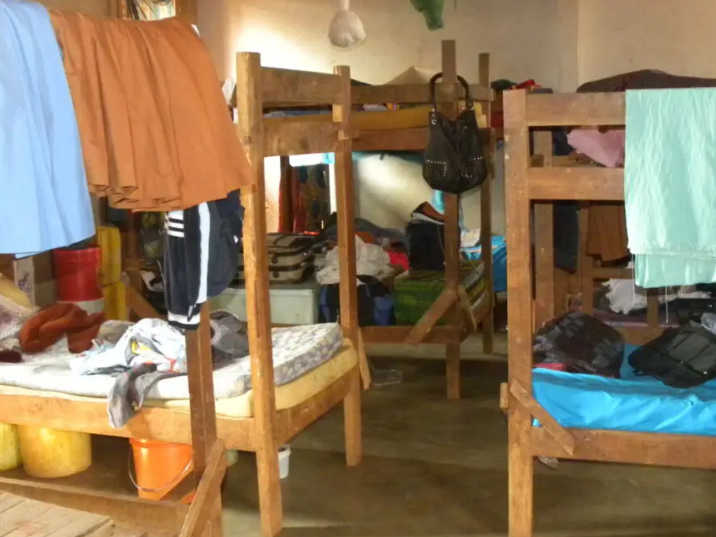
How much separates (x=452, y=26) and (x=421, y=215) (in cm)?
212

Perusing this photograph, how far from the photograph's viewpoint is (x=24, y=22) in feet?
6.11

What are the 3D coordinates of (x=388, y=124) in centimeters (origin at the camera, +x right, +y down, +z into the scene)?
(19, -90, 519)

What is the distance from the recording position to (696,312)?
5.05 meters

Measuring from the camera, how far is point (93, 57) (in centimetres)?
199

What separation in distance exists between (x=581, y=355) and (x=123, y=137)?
97.7 inches

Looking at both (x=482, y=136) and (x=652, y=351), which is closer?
(x=652, y=351)

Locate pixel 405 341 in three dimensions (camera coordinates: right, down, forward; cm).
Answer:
(29, 44, 501)

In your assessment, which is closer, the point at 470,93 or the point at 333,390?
the point at 333,390

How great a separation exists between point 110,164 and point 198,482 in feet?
3.37

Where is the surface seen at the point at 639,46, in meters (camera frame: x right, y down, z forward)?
(2.50, -1.97, 7.18)

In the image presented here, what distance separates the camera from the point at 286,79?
3443mm

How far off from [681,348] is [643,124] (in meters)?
1.31

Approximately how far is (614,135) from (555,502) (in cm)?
183

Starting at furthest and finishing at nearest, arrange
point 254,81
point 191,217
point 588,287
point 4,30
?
point 588,287 → point 254,81 → point 191,217 → point 4,30

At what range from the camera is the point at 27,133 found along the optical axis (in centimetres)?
185

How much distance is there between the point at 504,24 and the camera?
24.6 feet

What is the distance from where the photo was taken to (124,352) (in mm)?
3670

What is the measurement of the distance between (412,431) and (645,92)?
7.68 feet

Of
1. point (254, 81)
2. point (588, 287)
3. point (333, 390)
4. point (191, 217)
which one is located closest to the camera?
point (191, 217)

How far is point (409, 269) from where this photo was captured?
6.18 metres

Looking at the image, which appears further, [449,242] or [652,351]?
[449,242]

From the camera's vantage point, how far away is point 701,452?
302 cm
